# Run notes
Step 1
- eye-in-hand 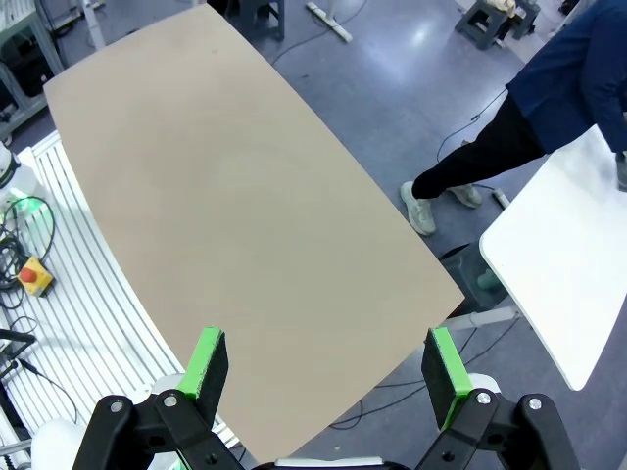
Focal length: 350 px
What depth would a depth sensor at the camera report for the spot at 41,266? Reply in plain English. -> It's about 28.1 inches away.
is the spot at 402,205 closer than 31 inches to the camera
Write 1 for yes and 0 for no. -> 0
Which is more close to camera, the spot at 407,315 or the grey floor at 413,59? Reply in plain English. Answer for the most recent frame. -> The spot at 407,315 is closer.
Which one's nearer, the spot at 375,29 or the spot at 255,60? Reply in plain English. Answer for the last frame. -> The spot at 255,60 is closest.
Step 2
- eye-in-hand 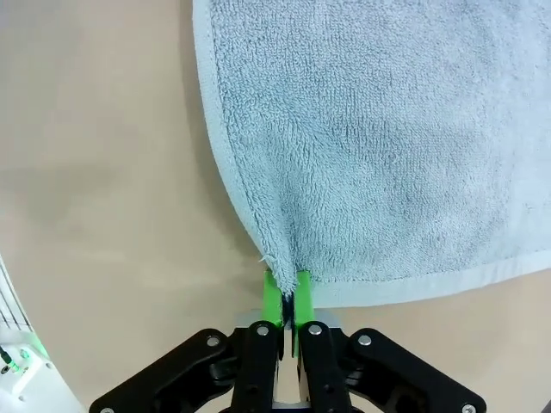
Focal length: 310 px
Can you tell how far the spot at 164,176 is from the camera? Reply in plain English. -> The spot at 164,176 sits about 5.3 inches away.
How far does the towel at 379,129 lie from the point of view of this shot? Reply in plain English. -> The towel at 379,129 sits about 5.1 inches away.
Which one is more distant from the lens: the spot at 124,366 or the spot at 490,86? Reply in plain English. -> That would be the spot at 124,366.
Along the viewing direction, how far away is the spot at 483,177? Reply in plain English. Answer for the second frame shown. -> Close to 5.5 inches.
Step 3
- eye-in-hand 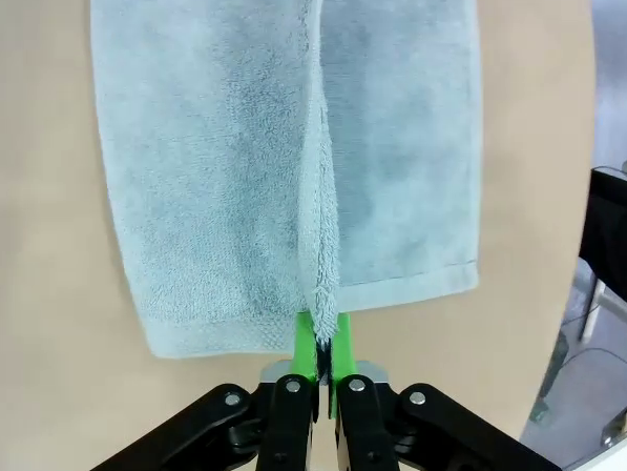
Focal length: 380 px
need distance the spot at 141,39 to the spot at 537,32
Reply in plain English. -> Approximately 9.0 inches.
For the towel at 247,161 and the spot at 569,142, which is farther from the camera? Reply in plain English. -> That's the spot at 569,142.
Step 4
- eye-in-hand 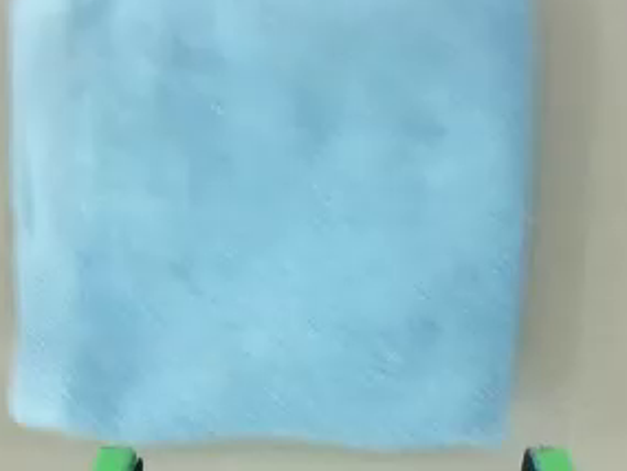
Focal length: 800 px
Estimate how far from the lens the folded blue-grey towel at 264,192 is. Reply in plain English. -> I'd say 10.4 inches.
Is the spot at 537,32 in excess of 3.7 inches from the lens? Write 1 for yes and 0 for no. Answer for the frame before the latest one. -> 1
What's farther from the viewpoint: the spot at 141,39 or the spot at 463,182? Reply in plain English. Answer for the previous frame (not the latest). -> It's the spot at 463,182.
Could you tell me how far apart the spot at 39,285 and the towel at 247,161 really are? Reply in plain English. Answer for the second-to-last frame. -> 5.9 inches or so.
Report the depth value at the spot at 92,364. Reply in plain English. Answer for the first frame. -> Roughly 28.6 inches from the viewpoint.
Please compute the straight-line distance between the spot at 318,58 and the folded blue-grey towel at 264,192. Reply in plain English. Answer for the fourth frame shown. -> Around 1.9 inches.
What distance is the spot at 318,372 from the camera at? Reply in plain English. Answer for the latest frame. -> Estimated at 10.7 inches.
